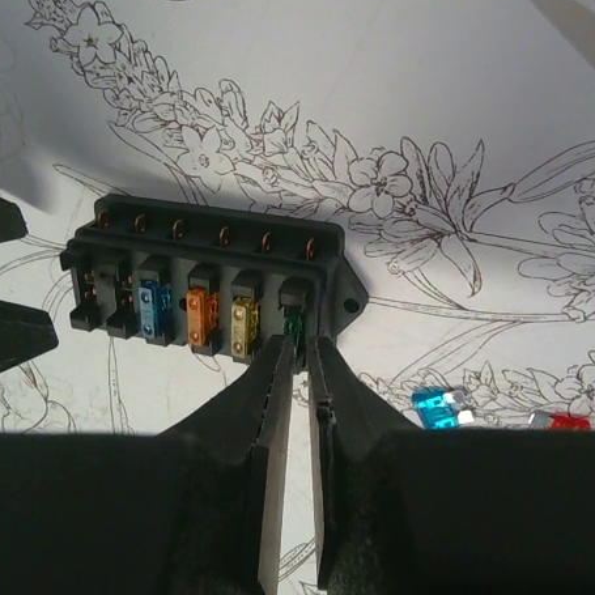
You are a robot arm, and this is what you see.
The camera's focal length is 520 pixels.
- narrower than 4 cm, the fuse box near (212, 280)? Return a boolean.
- false
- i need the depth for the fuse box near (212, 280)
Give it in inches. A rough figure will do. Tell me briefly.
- Measured from the camera, the fuse box near (212, 280) is 7 in away.
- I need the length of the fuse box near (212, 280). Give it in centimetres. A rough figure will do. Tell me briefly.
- Judging from the image, the fuse box near (212, 280) is about 11 cm long.
